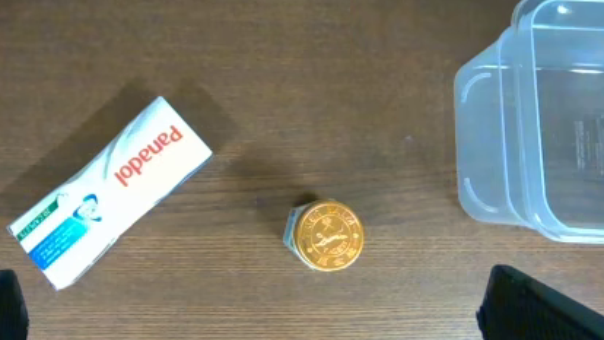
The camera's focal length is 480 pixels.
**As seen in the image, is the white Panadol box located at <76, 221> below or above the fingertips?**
above

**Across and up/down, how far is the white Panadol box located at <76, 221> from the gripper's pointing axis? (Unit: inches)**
left 4.2 in, down 4.0 in

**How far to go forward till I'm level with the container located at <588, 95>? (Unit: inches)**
10.0 in

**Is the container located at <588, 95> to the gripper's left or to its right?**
right

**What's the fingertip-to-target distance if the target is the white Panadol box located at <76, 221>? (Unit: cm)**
21.3 cm

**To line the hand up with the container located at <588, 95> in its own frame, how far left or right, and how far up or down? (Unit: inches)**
right 9.7 in, down 2.4 in

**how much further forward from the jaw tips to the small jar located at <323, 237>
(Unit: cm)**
14.3 cm

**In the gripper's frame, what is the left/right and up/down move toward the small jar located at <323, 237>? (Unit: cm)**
right 3.7 cm, down 10.2 cm

